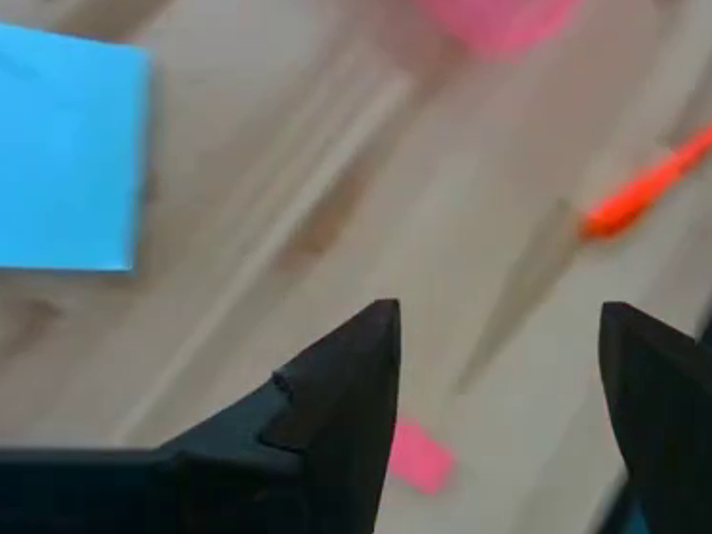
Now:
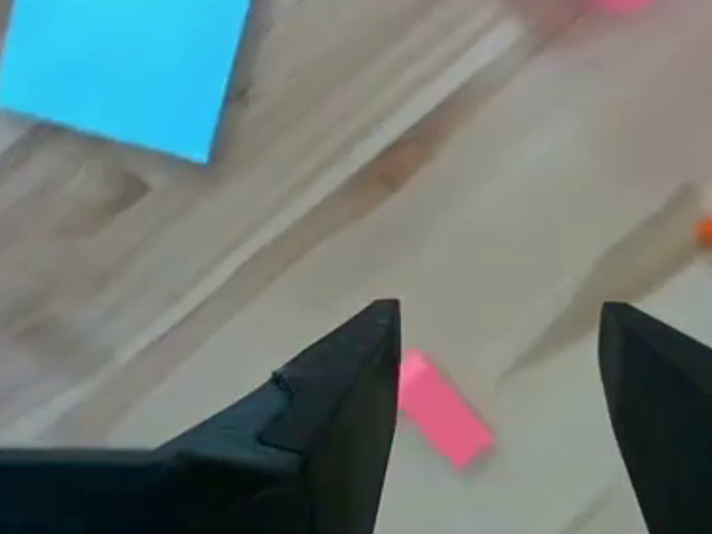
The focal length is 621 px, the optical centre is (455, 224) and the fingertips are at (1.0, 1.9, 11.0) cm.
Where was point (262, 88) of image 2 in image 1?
[170, 180]
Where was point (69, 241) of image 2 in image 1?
out of view
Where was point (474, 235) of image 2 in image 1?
[402, 278]
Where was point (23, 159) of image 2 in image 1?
out of view
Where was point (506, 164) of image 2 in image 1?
[418, 206]
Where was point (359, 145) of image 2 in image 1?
[281, 219]
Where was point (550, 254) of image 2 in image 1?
[468, 279]
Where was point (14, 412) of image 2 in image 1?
out of view
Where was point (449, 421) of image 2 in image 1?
[411, 448]
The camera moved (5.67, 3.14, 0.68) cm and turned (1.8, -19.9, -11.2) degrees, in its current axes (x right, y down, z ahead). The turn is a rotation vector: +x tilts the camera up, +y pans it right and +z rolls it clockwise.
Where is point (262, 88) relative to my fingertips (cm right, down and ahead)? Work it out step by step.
Match in image 1: (170, 180)
Lens distortion: small
With the camera's turn undone = (170, 180) rotated by (-1.8, 19.9, 11.2) degrees = (413, 173)
Parallax in x = 413 - 262 = 151 px
Pixels from centre = 413 - 455 = -42 px
Depth = (focal length * move right - pixels from centre * move ahead) / parallax = (621 * 5.67 - (-42) * 0.68) / 151 = (3521.07 - (-28.56)) / 151 = 3549.63 / 151 = 23.5 cm
Right of the camera = (x - centre x) * depth / focal length = (262 - 455) * 23.5 / 621 = -7.3 cm
Down from the camera = (y - centre y) * depth / focal length = (88 - 224) * 23.5 / 621 = -5.1 cm
From the fingertips = (right, down, depth) - fingertips = (-7.3, -5.1, 23.5) - (1.0, 1.9, 11.0) = (-8.3, -7.0, 12.5) cm
If I closed now, would that point be between the fingertips? no
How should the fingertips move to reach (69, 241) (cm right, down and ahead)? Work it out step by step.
Match in image 1: out of view, so can't triangulate
Depth by eye: about 22.9 cm
Right of the camera: about -14.4 cm
Down from the camera: about 0.6 cm
From the fingertips = (right, down, depth) - fingertips = (-14.4, 0.6, 22.9) - (1.0, 1.9, 11.0) = (-15.4, -1.3, 11.9) cm
If I closed now, would that point be between the fingertips? no
